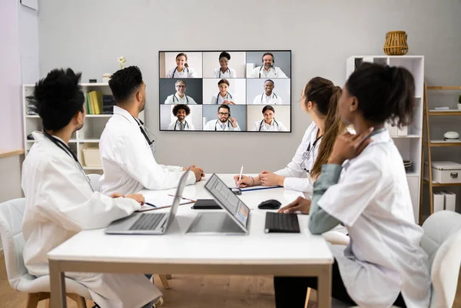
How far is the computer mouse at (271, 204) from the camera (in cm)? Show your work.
Endpoints: (258, 204), (281, 204)
Actual span: about 10.3 cm
Apparent span = 281 - 258 = 23 px
Focal length: about 460 px
Depth = focal length * actual span / apparent span = 460 * 10.3 / 23 = 206.0 cm
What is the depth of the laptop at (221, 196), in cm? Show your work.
Endpoints: (186, 230), (248, 230)
Actual span: about 24.1 cm
Apparent span = 248 - 186 = 62 px
Depth = focal length * actual span / apparent span = 460 * 24.1 / 62 = 178.8 cm
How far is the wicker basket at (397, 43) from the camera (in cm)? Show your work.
Endpoints: (383, 47), (408, 47)
Actual span: about 24.1 cm
Apparent span = 408 - 383 = 25 px
Depth = focal length * actual span / apparent span = 460 * 24.1 / 25 = 443.4 cm
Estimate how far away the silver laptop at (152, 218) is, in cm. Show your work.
Endpoints: (104, 232), (190, 171)
Actual span: about 39.8 cm
Apparent span = sqrt((190 - 104)^2 + (232 - 171)^2) = 105 px
Depth = focal length * actual span / apparent span = 460 * 39.8 / 105 = 174.4 cm
